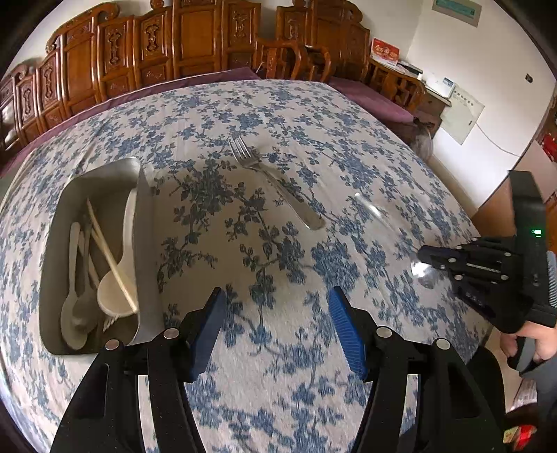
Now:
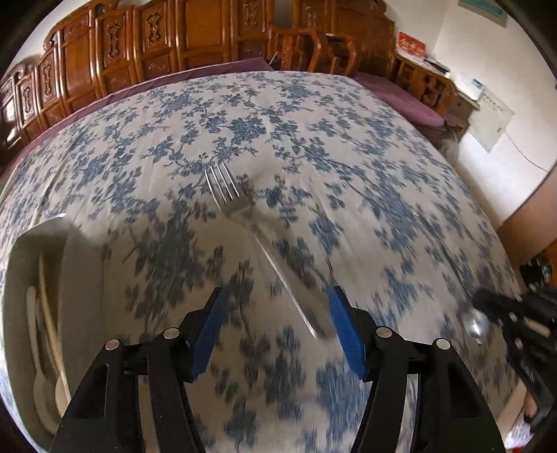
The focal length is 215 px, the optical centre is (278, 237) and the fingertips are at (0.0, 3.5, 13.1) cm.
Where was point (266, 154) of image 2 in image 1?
[265, 135]
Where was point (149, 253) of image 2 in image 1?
[191, 188]
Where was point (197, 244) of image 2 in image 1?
[226, 181]
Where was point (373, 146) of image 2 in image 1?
[340, 131]
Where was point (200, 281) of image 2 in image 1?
[230, 199]
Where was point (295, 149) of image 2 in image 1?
[284, 132]
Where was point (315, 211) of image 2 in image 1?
[299, 165]
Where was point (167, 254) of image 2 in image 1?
[205, 187]
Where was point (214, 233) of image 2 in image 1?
[236, 176]
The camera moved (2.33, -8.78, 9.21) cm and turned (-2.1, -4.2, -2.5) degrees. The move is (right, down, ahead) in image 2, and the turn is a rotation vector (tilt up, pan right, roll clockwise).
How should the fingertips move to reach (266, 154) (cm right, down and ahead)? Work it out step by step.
In image 1: (265, 135)
Lens distortion: too large to triangulate
Depth ≈ 23.1 cm
Right of the camera ≈ -1.3 cm
Down from the camera ≈ -9.4 cm
Offset = (right, down, depth) − fingertips = (-1.3, -9.4, 23.1) − (0.0, 3.5, 13.1) = (-1.3, -12.9, 10.0) cm
Between the fingers? no
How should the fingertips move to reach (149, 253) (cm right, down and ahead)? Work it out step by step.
In image 1: (191, 188)
Lens distortion: too large to triangulate
Depth ≈ 15.8 cm
Right of the camera ≈ -10.9 cm
Down from the camera ≈ 1.4 cm
Offset = (right, down, depth) − fingertips = (-10.9, 1.4, 15.8) − (0.0, 3.5, 13.1) = (-10.9, -2.1, 2.7) cm
Between the fingers? no
